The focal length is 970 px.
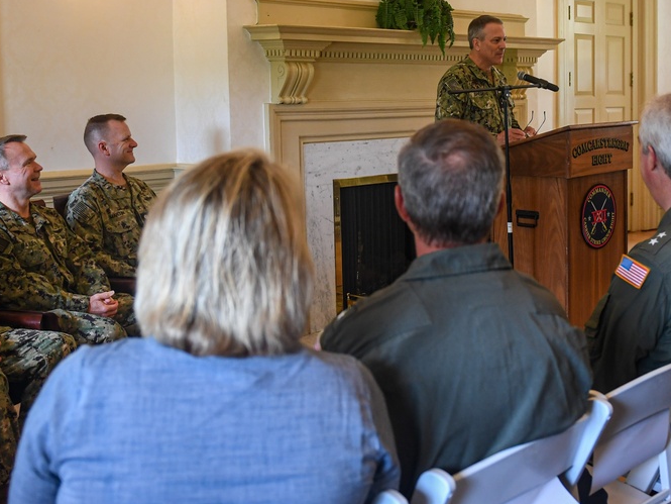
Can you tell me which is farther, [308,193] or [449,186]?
[308,193]

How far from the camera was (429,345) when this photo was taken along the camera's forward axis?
154cm

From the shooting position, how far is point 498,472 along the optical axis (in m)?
1.43

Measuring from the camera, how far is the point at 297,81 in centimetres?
504

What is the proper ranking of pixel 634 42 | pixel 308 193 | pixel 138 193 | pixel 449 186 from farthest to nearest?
pixel 634 42
pixel 308 193
pixel 138 193
pixel 449 186

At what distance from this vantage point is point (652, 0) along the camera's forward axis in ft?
28.4

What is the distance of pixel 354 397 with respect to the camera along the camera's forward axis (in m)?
1.25

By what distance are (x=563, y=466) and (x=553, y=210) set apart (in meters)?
2.79

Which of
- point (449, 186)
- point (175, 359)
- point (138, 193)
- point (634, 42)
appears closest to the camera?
point (175, 359)

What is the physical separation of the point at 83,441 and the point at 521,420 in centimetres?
70

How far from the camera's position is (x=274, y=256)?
1.25 m

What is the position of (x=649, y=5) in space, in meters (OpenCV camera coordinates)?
(2.76, -2.16, 8.65)

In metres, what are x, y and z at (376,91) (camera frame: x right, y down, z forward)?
(0.24, -0.92, 5.63)

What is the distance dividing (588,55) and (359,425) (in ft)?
24.7

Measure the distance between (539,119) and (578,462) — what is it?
568 centimetres

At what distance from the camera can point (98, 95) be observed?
4.76 metres

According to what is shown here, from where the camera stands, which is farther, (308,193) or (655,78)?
(655,78)

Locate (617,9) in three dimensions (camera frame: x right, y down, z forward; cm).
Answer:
(243, -209, 850)

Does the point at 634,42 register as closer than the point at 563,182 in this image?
No

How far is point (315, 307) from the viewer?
546 cm

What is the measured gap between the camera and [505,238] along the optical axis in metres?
4.87

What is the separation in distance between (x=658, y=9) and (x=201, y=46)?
5358 millimetres

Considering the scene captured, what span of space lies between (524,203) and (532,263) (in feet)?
0.91
